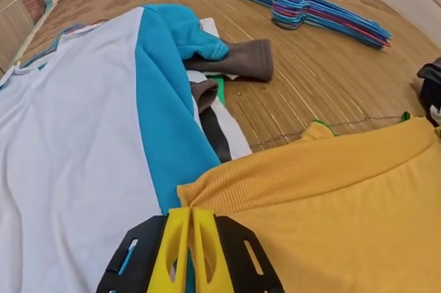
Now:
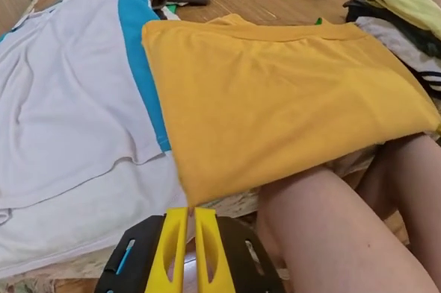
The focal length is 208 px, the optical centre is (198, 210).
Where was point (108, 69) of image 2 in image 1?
hidden
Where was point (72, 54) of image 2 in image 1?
[71, 226]
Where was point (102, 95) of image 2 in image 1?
out of view
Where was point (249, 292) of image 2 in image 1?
on the gripper
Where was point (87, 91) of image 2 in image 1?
out of view
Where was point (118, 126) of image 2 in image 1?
out of view
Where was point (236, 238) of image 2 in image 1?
on the gripper
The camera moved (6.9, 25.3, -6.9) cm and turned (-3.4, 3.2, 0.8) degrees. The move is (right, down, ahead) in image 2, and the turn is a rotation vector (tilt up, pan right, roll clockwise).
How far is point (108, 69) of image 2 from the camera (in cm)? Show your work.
Match in image 1: hidden, so can't triangulate
Estimated depth ≈ 23.7 cm
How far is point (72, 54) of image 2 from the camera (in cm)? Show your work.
Match in image 1: (71, 226)
Lens distortion: too large to triangulate
Estimated depth ≈ 23.8 cm
